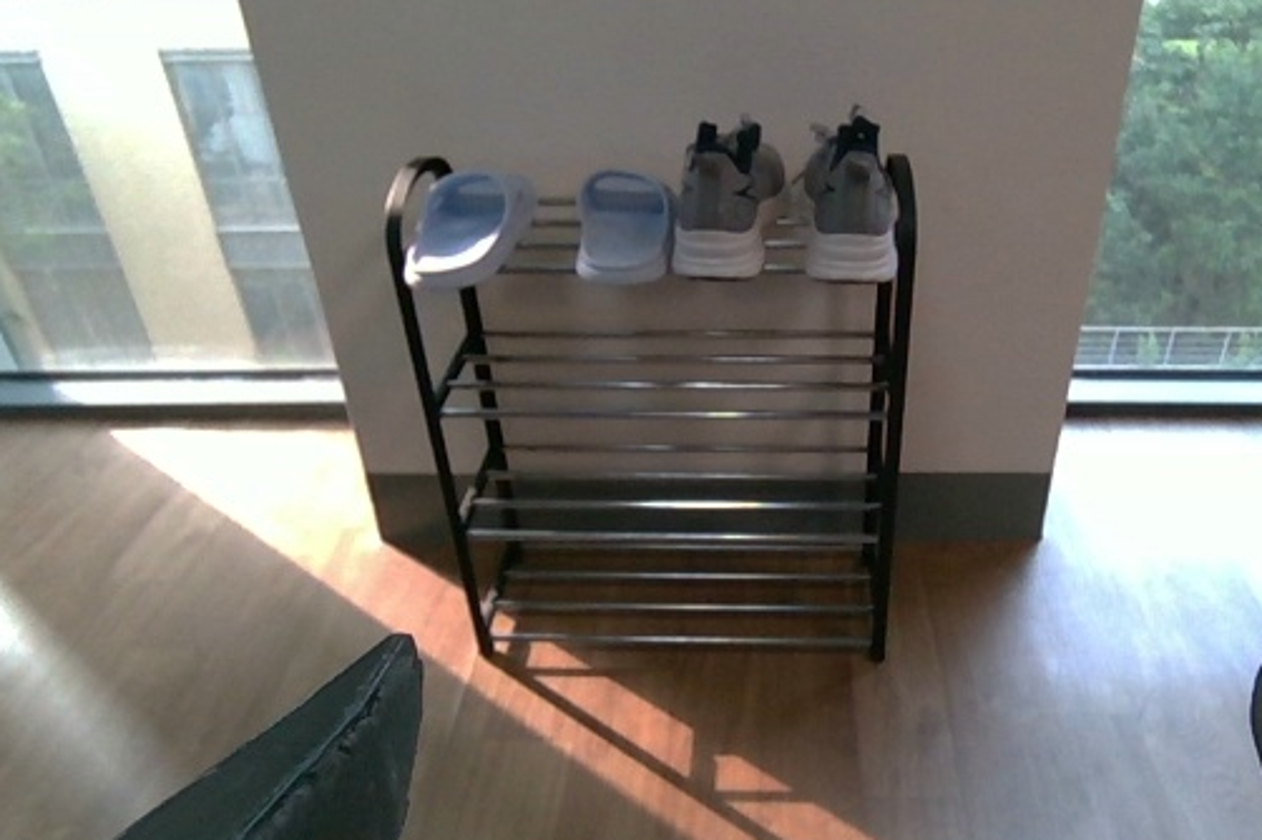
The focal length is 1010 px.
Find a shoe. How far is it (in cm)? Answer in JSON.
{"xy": [732, 197], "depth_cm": 92.1}
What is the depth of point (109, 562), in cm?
134.7
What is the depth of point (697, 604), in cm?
120.5
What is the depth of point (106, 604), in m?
1.275
